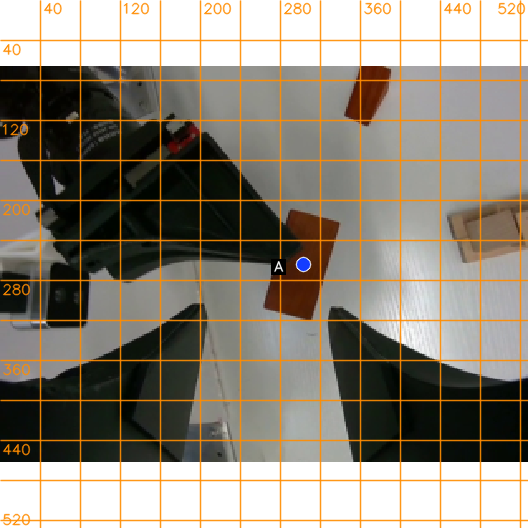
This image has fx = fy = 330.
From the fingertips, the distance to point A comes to 0.050 m.
